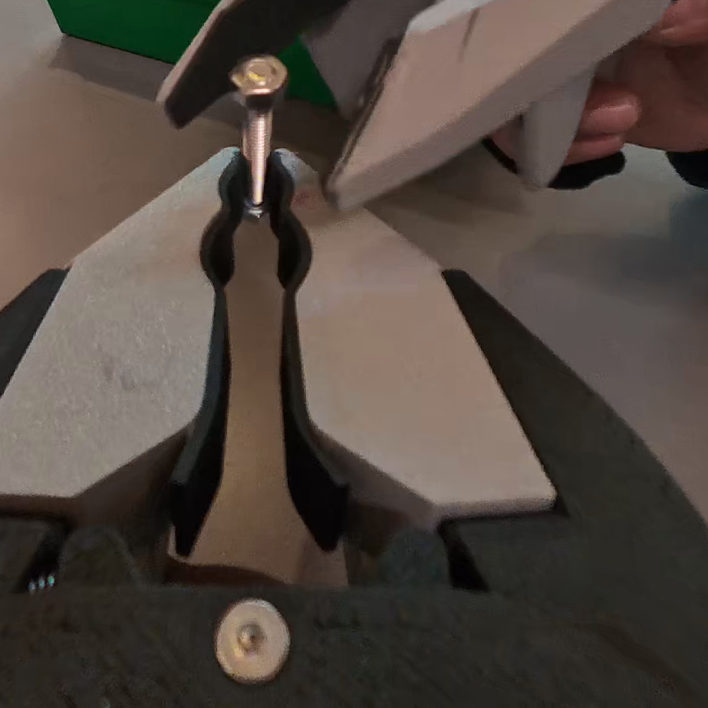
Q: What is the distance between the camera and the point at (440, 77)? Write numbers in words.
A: Eighty-five millimetres.
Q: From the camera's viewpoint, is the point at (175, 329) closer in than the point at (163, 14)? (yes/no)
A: Yes.
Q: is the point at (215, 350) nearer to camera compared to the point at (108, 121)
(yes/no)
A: Yes.
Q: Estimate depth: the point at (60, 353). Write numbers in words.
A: Seventy-eight millimetres.
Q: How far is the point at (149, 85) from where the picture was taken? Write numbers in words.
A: Three hundred twenty-three millimetres.
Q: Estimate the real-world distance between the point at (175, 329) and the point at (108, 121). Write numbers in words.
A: Two hundred seventy-five millimetres.
